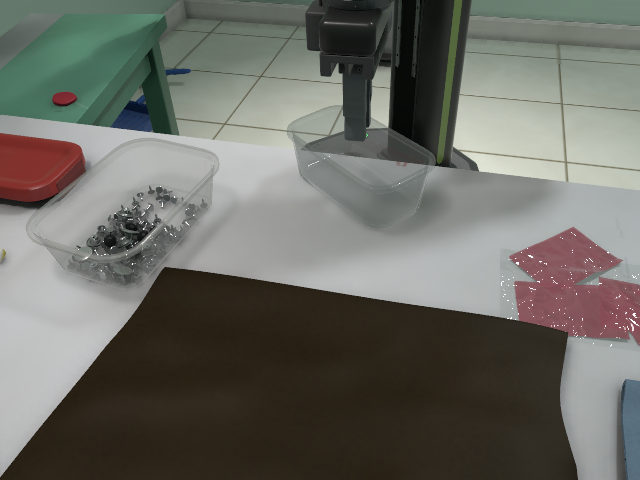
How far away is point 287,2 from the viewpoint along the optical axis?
2.830 metres

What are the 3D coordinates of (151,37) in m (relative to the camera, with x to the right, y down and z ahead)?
(-0.300, -0.360, 1.051)

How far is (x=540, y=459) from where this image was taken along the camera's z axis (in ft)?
1.292

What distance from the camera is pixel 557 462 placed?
1.291 feet

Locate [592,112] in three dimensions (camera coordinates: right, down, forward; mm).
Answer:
(997, -467, 2160)

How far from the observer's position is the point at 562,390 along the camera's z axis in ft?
1.462

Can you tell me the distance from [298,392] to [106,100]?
638 mm

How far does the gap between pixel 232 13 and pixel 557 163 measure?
5.895ft

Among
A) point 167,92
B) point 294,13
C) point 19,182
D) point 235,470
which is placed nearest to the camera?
point 235,470

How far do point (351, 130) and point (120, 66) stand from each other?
53.2 cm

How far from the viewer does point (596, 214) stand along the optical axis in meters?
0.600

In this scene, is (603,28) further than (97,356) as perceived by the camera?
Yes

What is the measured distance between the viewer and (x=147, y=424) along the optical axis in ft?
1.389

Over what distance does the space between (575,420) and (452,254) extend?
189 millimetres

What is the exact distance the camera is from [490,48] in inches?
102.66

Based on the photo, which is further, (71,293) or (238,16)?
(238,16)

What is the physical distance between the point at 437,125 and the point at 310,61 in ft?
4.550

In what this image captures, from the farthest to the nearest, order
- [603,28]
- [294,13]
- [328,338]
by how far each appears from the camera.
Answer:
1. [294,13]
2. [603,28]
3. [328,338]

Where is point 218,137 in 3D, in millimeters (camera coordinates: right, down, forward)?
(-365, -368, 2122)

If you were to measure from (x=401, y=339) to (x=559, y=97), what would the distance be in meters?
2.065

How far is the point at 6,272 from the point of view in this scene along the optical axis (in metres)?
0.566

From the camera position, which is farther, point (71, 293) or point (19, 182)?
point (19, 182)

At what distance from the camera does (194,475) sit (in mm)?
393
